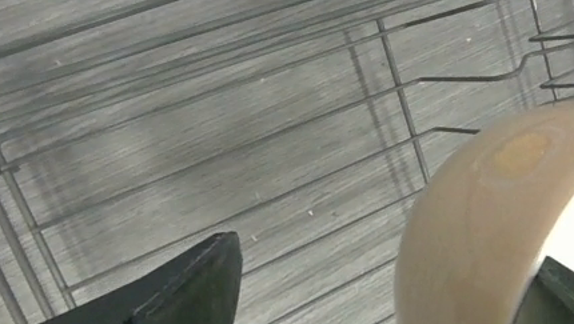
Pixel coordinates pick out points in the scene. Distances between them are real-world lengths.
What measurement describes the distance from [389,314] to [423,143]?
0.11 meters

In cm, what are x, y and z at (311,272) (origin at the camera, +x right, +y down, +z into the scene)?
(1.5, 6.4, 33.1)

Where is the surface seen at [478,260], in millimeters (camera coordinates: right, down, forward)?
(42, 22, 122)

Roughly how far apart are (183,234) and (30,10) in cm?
12.6

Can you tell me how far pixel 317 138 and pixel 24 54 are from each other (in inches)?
5.77

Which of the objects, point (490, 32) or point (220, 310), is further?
point (490, 32)

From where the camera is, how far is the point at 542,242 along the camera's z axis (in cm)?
10.9

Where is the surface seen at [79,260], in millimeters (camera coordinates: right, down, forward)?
(-98, 48, 294)

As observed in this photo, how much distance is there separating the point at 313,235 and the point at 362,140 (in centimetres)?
6.2

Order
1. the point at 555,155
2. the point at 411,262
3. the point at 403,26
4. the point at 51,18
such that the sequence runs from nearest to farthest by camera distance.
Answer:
the point at 555,155
the point at 411,262
the point at 51,18
the point at 403,26

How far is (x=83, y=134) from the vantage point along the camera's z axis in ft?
0.96

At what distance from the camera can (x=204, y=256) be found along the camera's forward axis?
0.407 ft

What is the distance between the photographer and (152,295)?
10.2 cm

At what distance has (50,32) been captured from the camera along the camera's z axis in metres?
0.28

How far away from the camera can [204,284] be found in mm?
119

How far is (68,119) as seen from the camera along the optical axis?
0.29m

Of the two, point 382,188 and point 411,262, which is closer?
point 411,262

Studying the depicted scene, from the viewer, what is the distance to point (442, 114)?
1.156 feet

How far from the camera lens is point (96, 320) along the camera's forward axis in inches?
3.59

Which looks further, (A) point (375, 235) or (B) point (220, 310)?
(A) point (375, 235)

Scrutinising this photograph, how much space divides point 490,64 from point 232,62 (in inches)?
6.60

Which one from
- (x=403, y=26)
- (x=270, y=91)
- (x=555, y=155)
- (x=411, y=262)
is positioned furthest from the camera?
(x=403, y=26)

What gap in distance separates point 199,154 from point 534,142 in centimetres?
20.4
